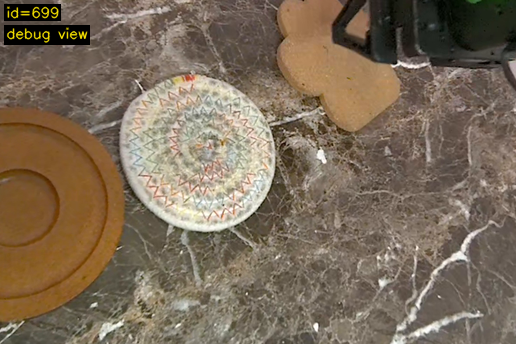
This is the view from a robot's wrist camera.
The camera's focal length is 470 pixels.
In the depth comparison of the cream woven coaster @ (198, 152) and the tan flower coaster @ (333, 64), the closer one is the cream woven coaster.
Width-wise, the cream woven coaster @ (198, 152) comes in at 105 millimeters.
